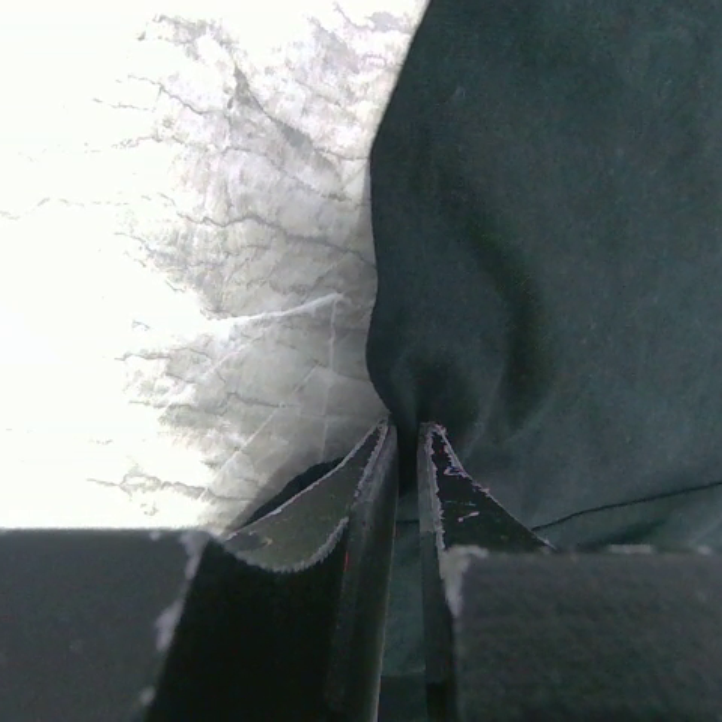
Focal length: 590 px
**Is the black cloth at pixel column 646, row 203 on the gripper's right or left side? Use a full sentence.**
In this image, the black cloth at pixel column 646, row 203 sits on the gripper's right.

